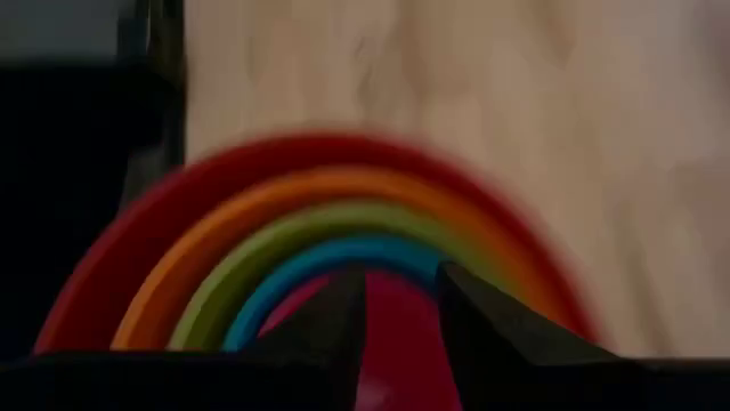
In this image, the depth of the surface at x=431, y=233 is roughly 0.186 m.
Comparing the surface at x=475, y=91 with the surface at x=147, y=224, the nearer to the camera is the surface at x=147, y=224.
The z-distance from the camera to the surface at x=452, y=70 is 0.301 m.
